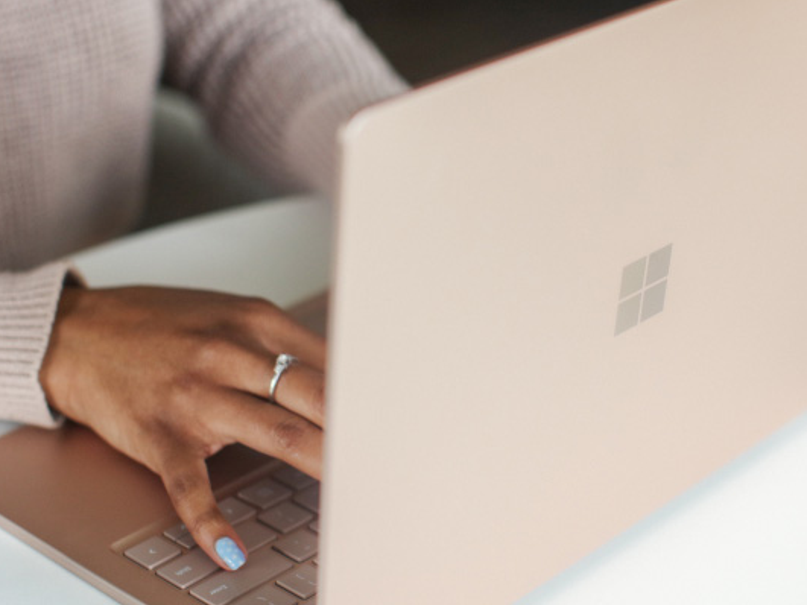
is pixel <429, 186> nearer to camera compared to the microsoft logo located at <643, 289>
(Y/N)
Y
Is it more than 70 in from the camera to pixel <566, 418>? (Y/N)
N
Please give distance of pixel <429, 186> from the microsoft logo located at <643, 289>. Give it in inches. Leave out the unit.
5.3
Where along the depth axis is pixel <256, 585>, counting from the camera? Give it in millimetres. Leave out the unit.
721
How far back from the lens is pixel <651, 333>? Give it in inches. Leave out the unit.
27.9
